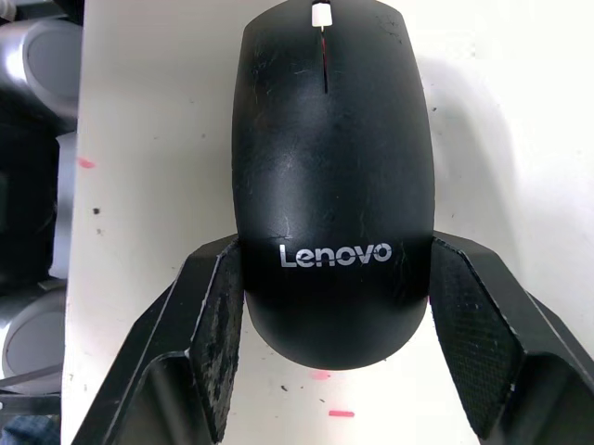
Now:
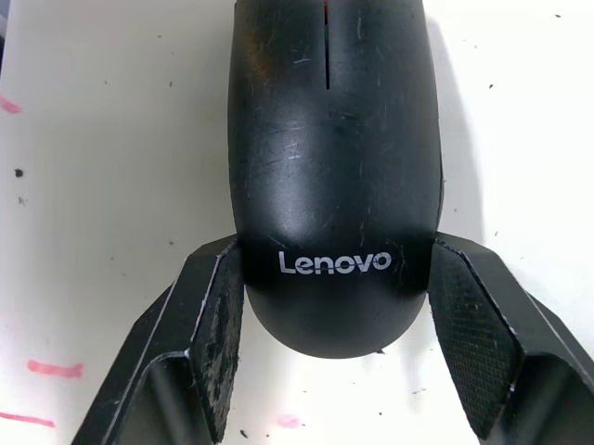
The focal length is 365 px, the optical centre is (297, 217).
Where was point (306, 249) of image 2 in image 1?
moved
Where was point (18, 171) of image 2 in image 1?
[95, 209]
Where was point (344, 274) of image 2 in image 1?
moved
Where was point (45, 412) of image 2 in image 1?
hidden
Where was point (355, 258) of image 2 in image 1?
moved
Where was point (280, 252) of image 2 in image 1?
moved
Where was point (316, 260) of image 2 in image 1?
moved
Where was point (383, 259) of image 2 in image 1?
moved
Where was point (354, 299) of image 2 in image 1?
moved
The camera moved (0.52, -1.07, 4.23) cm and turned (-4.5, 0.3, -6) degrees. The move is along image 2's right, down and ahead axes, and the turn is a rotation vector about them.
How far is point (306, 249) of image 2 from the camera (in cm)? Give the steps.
Same point in image 1: it moved, so can't triangulate
Depth: about 8.1 cm
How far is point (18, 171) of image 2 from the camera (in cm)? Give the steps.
Same point in image 1: (95, 209)
Lens distortion: small
Corrected for the turn = (95, 209) rotated by (4.5, -0.3, 6) degrees = (95, 159)
Disparity in x = 95 - 18 = 77 px
Pixels from centre = 95 - 297 = -202 px
Depth = (focal length * move right - pixels from centre * move ahead) / disparity = (365 * 0.52 - (-202) * 4.23) / 77 = (189.8 - (-854.46)) / 77 = 1044.26 / 77 = 13.6 cm
